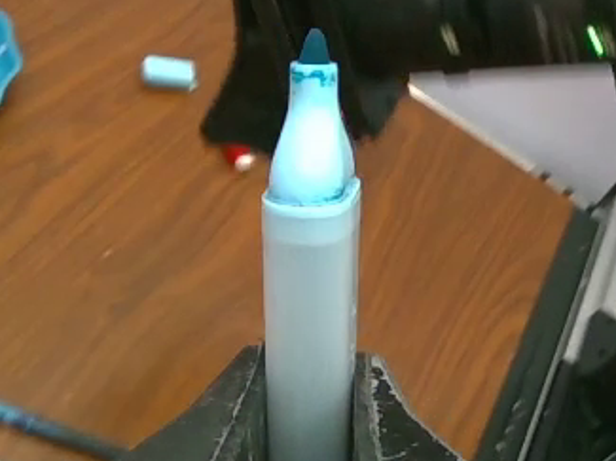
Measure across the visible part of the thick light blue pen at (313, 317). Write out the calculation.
Physical size ≈ 1.5 cm
Endpoints: (264, 317), (355, 317)
Size in pixels = 355 - 264 = 91 px
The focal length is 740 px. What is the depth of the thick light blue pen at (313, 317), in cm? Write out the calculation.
Distance from the camera = focal length · physical size / size in pixels = 740 · 1.5 / 91 = 12.2 cm
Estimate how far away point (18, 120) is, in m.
0.539
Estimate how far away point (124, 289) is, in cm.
48.5
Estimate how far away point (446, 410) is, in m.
0.523
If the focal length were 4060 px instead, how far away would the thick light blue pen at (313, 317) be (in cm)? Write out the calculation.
Distance from the camera = focal length · physical size / size in pixels = 4060 · 1.5 / 91 = 66.9 cm
